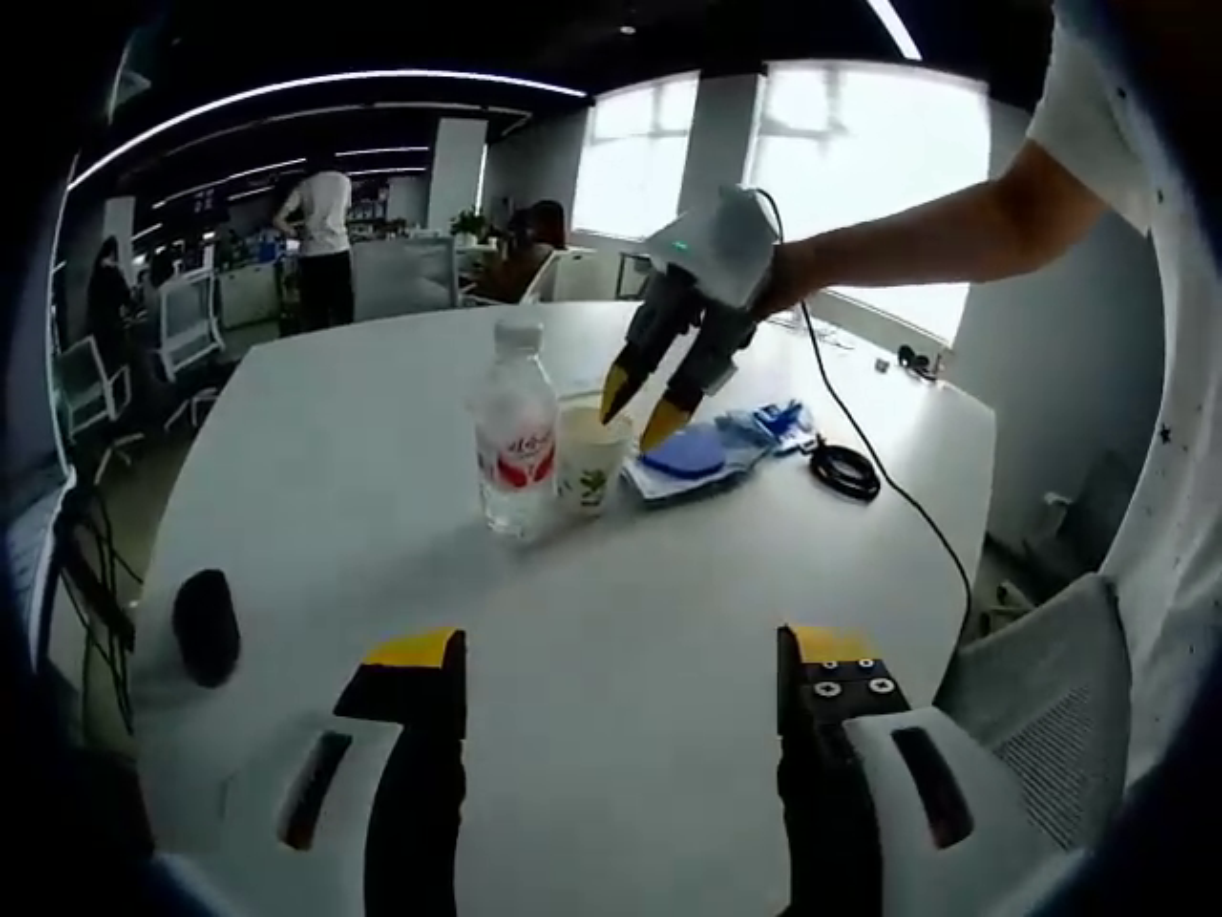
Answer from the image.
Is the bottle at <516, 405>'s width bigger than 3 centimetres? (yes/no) yes
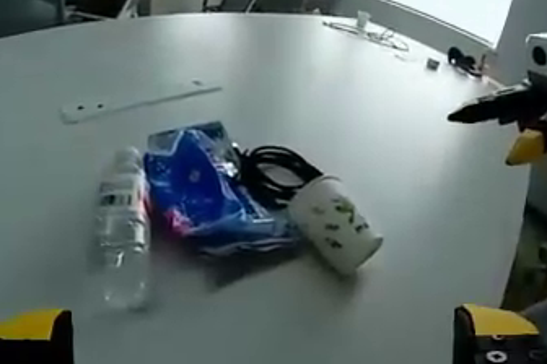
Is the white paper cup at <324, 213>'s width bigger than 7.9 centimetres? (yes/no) no
